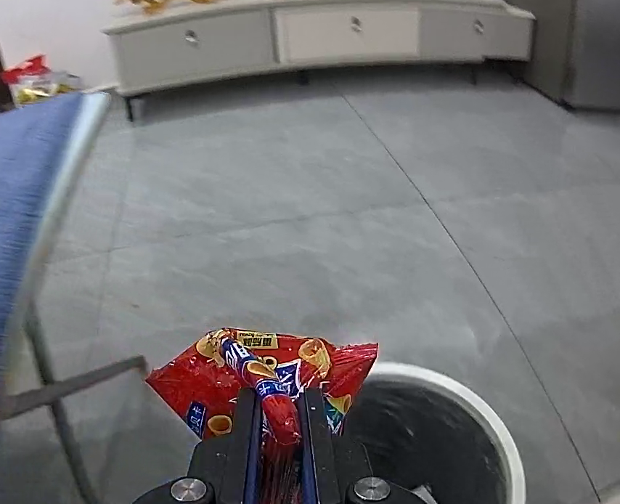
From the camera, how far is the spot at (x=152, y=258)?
38.7 in.

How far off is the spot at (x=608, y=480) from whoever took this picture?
20.6 in.

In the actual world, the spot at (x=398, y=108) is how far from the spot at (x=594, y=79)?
37.3 in.

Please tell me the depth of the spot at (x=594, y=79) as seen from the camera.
62.0 in.

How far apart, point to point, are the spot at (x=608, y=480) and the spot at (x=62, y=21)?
91.2 in.

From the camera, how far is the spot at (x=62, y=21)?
61.5 in.

